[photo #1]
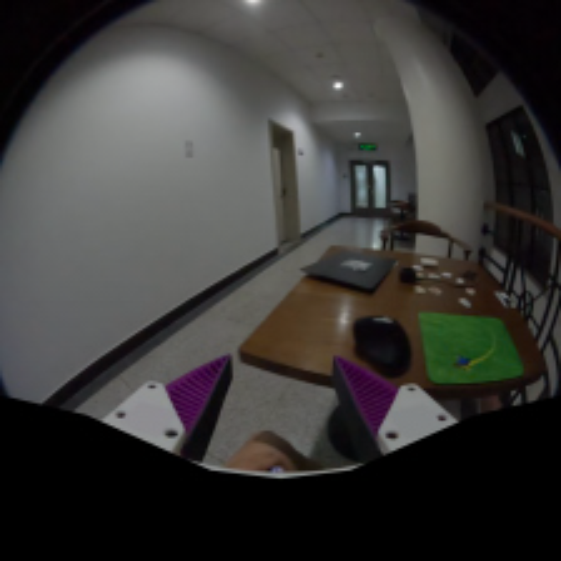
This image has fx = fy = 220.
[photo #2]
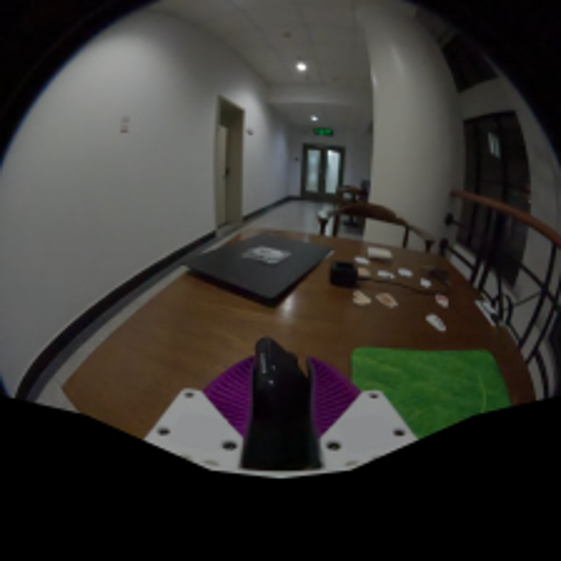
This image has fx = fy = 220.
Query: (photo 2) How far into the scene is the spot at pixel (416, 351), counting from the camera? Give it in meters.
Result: 0.24 metres
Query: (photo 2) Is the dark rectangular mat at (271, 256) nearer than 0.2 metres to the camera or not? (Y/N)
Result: N
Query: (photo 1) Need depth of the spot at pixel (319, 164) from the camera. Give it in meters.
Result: 4.64 metres
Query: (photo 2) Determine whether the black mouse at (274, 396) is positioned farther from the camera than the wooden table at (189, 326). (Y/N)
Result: N
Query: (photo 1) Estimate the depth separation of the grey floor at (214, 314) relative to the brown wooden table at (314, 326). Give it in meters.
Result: 1.50 metres
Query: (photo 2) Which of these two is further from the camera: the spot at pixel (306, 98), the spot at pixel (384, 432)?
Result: the spot at pixel (306, 98)
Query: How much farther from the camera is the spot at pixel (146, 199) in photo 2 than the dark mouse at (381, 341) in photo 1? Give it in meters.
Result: 1.32 metres
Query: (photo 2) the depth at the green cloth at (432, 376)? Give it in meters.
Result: 0.20 metres
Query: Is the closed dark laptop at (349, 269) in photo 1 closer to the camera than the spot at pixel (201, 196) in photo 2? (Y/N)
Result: Y
